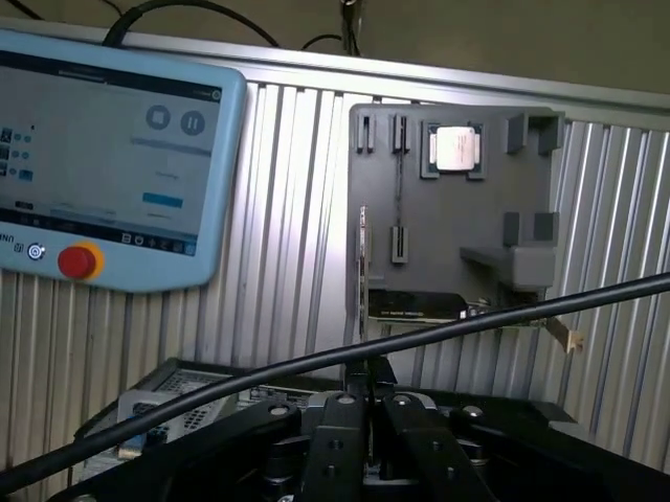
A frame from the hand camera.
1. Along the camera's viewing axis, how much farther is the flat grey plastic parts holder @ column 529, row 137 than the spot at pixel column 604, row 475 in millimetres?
About 341 mm.
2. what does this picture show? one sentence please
a robot gripper's view of a ridged metal work surface with a grey plastic parts holder, a light blue touchscreen control pendant and a black cable running across the front.
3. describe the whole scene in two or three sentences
a black gripper reaches in from the bottom over a ridged silver metal surface, with a black cable crossing in front of it. a light blue control pendant with a lit screen is on the left, and a grey plastic holder with a square silver chip-like part and some thin boards is to the right of it. part of an open metal computer case or similar hardware can be seen behind the gripper.
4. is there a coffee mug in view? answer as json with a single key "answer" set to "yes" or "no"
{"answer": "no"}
